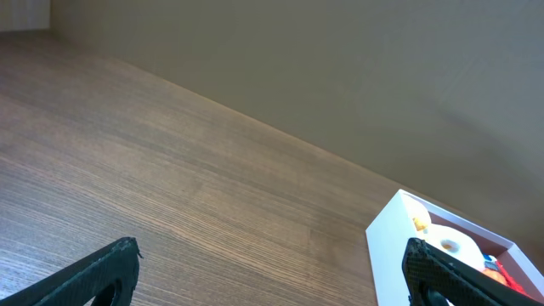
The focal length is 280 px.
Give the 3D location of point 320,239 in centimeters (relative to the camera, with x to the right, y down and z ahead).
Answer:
(6.5, 11.7, 37.7)

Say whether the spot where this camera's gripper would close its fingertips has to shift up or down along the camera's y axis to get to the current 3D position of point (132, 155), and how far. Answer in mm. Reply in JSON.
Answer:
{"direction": "up", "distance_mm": 30}

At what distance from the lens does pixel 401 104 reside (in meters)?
0.564

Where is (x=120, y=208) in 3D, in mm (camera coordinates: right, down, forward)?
(-161, 58, 290)

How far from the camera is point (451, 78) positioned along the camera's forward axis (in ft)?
1.730

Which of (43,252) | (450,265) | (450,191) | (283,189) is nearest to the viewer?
(450,265)

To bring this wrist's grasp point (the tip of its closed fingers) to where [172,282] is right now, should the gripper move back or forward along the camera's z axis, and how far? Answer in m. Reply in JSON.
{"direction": "forward", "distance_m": 0.153}

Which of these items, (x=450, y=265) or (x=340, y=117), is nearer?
(x=450, y=265)

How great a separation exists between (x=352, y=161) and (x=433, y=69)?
0.247 meters

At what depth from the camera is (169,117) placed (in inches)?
18.94

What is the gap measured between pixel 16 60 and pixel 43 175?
284 millimetres

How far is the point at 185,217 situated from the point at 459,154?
58.3cm

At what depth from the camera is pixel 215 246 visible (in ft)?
0.980

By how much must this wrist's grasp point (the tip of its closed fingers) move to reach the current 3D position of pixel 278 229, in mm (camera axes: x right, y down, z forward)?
(8, 66, 265)

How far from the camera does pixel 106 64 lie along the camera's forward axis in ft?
1.811

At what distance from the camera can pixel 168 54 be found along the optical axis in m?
0.579

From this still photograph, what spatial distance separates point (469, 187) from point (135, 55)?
2.641 feet

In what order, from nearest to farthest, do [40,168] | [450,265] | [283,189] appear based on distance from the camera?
1. [450,265]
2. [40,168]
3. [283,189]

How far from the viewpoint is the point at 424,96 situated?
0.550m

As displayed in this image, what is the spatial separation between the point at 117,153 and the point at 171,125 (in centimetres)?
12.1

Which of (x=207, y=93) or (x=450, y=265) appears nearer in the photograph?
(x=450, y=265)

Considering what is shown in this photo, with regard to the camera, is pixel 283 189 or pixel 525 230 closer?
pixel 283 189

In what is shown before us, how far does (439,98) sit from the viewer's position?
547 mm

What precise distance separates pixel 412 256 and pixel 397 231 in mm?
284

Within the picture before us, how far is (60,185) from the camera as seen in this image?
28.3cm

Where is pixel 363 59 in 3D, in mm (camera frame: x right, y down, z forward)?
(175, -183, 533)

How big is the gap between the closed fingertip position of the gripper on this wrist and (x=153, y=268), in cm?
20.4
